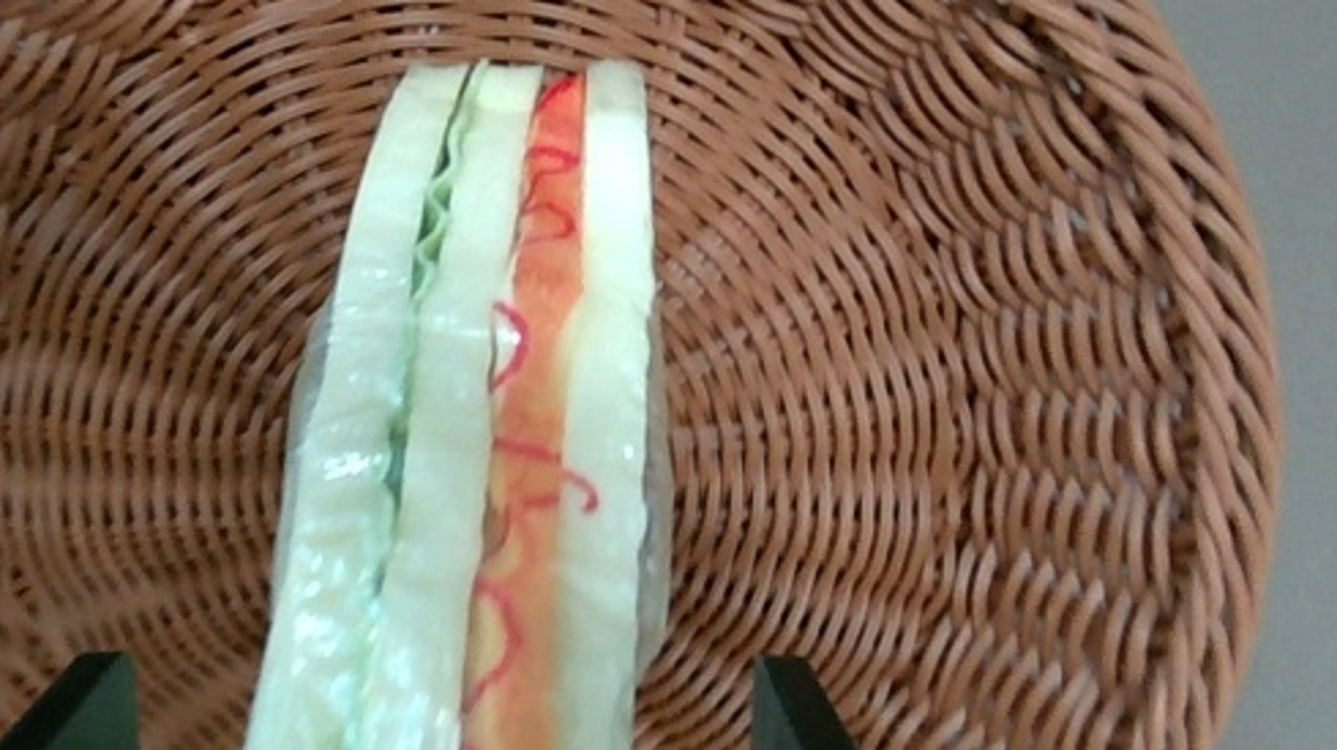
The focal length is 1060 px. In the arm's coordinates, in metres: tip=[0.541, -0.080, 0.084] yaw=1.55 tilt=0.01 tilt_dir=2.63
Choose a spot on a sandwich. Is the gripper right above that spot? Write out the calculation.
Sandwich: at (470, 593)
Where the gripper would land: (452, 671)
Error right in the picture ≈ 0.004 m
Error up in the picture ≈ 0.022 m
Picture right, in the arm's axes = (cos(yaw), sin(yaw)) = (cos(1.55), sin(1.55)) = (0.021, 1.000)
Picture up, in the arm's axes = (-sin(yaw), cos(yaw)) = (-1.000, 0.021)
Move = error right · picture right + error up · picture up = 0.004 · (0.021, 1.000) + 0.022 · (-1.000, 0.021) = (-0.022, 0.004) m
Target = tip + move = (0.541, -0.080) + (-0.022, 0.004) = (0.519, -0.076) m
Length of the move = √((-0.022)² + 0.004²) = 0.022 m
Lined up (within 0.02 m)? 0.022 ≥ 0.02, so no
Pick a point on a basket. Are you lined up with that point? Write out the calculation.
Basket: at (959, 211)
Where the gripper would land: (452, 671)
Error right in the picture ≈ 0.100 m
Error up in the picture ≈ 0.067 m
Picture right, in the arm's axes = (cos(yaw), sin(yaw)) = (cos(1.55), sin(1.55)) = (0.021, 1.000)
Picture up, in the arm's axes = (-sin(yaw), cos(yaw)) = (-1.000, 0.021)
Move = error right · picture right + error up · picture up = 0.100 · (0.021, 1.000) + 0.067 · (-1.000, 0.021) = (-0.065, 0.101) m
Target = tip + move = (0.541, -0.080) + (-0.065, 0.101) = (0.476, 0.021) m
Length of the move = √((-0.065)² + 0.101²) = 0.120 m
Lined up (within 0.02 m)? 0.120 ≥ 0.02, so no
